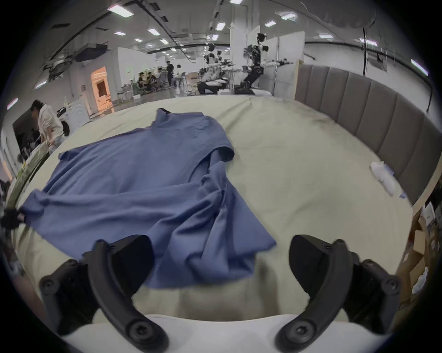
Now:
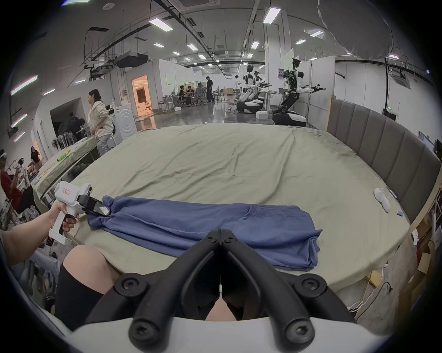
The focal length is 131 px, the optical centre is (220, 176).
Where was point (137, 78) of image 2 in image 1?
[95, 71]
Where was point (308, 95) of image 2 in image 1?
[273, 71]
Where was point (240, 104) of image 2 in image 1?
[201, 84]
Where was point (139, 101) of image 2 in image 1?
[100, 95]
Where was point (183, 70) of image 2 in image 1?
[145, 57]
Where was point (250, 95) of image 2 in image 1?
[212, 75]
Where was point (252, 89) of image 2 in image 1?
[213, 68]
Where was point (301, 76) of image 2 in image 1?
[265, 49]
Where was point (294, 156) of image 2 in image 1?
[245, 120]
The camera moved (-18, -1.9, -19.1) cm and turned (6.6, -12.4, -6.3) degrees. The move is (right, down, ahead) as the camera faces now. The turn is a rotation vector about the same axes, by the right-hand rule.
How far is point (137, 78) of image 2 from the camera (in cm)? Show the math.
Same point in image 1: (95, 71)
Lens distortion: too large to triangulate
Depth by eye ≈ 499.6 cm
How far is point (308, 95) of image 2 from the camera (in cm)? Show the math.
Same point in image 1: (273, 71)
Lens distortion: too large to triangulate
Depth by eye ≈ 247.8 cm
